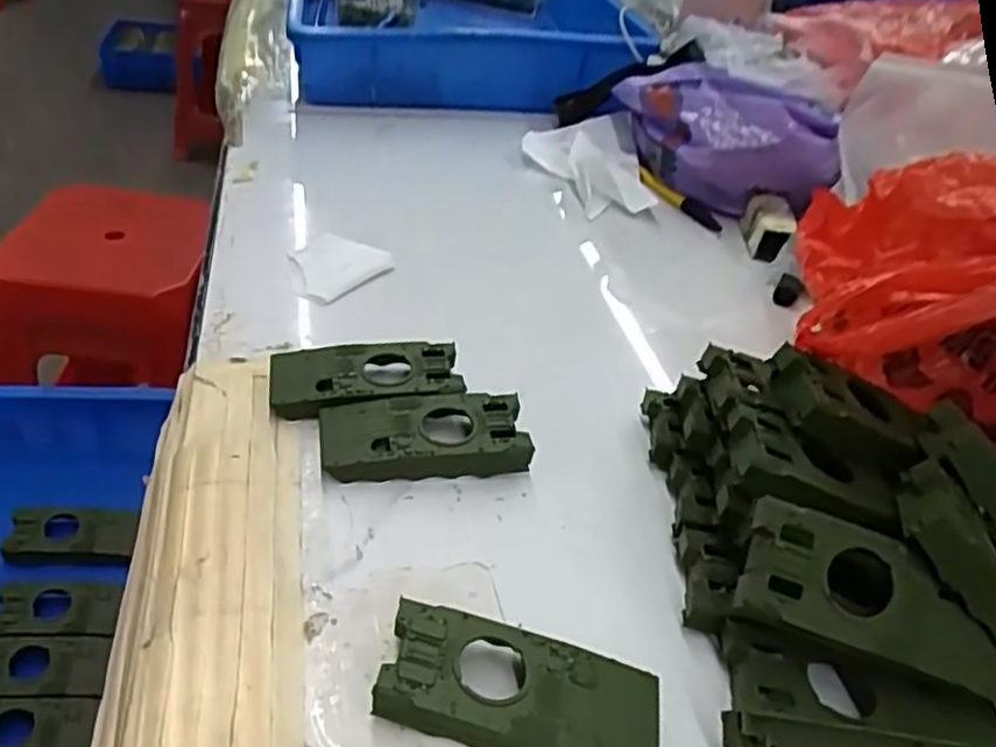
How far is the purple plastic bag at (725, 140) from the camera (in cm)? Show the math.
Edges: (612, 91), (840, 171)
Real size ≈ 20.0 cm
Size in the image = √((840 − 612)² + (171 − 91)²) = 242 px
Focal length ≈ 770 px
Distance = focal length × real size ÷ size in the image = 770 × 20.0 ÷ 242 = 63.6 cm
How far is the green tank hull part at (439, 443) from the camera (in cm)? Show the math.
Edges: (319, 444), (529, 434)
Real size ≈ 10.9 cm
Size in the image = √((529 − 319)² + (444 − 434)²) = 210 px
Distance = focal length × real size ÷ size in the image = 770 × 10.9 ÷ 210 = 40.0 cm
